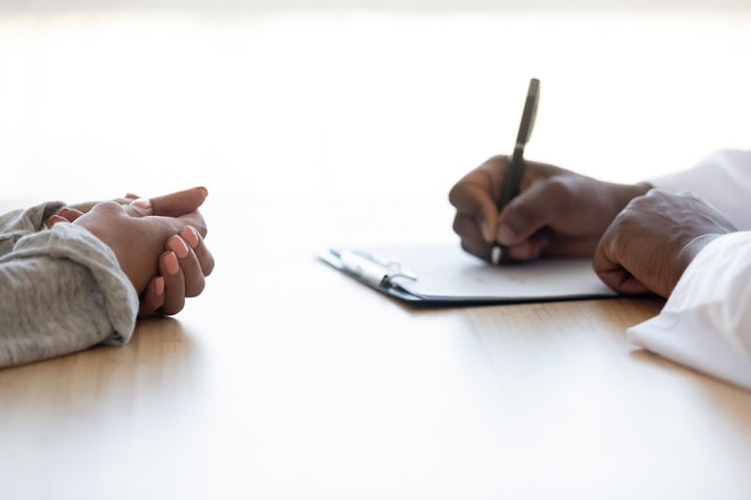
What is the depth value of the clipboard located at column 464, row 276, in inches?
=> The clipboard located at column 464, row 276 lies at roughly 50.9 inches from the camera.
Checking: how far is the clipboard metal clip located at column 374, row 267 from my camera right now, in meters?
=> The clipboard metal clip located at column 374, row 267 is at a depth of 1.276 meters.
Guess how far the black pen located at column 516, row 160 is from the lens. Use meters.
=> The camera is separated from the black pen located at column 516, row 160 by 1.370 meters.
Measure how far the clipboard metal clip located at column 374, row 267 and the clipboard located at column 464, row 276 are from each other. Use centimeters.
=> distance from the clipboard metal clip located at column 374, row 267 to the clipboard located at column 464, row 276 is roughly 6.7 centimeters
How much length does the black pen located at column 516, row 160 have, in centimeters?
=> The maximum extent of the black pen located at column 516, row 160 is roughly 14.3 centimeters.
